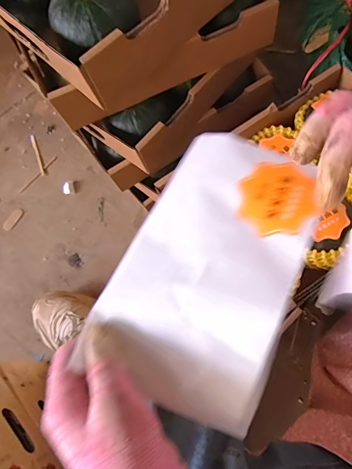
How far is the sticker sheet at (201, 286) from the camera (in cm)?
26.6
